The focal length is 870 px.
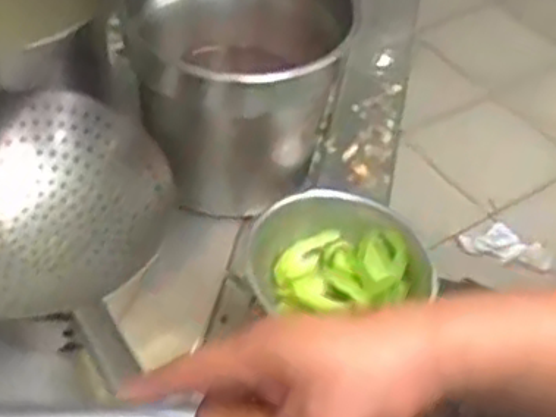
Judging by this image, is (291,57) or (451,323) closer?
(451,323)

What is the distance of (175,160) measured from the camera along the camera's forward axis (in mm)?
906

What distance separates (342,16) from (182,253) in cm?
31.3

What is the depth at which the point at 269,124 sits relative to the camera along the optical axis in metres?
0.880

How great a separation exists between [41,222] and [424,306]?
0.556 meters

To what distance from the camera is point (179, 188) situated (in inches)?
36.47

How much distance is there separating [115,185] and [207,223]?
0.112 meters

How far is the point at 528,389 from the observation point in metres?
0.419

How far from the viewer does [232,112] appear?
0.841 m

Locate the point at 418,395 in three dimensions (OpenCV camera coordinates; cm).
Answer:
(6.6, 8.8, 41.6)

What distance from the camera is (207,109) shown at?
829 mm

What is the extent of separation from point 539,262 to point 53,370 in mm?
1428

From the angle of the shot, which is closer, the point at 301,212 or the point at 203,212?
the point at 301,212

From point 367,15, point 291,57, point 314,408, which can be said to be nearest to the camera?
point 314,408

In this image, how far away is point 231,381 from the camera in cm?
43.0

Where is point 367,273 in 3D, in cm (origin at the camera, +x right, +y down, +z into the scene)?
(8.3, 6.1, 82.3)

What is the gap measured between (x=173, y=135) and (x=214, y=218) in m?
0.122

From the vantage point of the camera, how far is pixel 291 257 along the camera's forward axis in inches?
32.91

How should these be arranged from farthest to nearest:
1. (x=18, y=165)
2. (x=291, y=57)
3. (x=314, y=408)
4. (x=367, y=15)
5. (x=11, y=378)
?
1. (x=367, y=15)
2. (x=291, y=57)
3. (x=18, y=165)
4. (x=11, y=378)
5. (x=314, y=408)

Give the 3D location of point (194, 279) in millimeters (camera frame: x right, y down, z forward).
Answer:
(-89, 76, 926)

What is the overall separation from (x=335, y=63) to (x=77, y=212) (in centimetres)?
30.3

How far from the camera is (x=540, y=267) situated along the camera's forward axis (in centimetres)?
201.3

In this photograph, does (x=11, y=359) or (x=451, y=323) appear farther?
(x=11, y=359)
